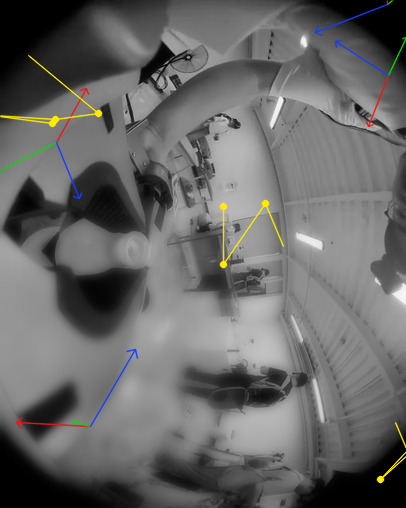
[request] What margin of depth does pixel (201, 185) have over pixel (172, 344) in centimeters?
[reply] ~249 cm.
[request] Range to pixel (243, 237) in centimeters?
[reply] ~446 cm.
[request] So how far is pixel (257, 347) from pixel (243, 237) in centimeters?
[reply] ~462 cm.
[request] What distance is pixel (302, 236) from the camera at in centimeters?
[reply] ~255 cm.
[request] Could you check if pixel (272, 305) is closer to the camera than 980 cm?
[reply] Yes.
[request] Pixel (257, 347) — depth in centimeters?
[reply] ~396 cm.
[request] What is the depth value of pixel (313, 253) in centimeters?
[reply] ~260 cm.
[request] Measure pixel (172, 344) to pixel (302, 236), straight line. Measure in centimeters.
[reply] ~352 cm.
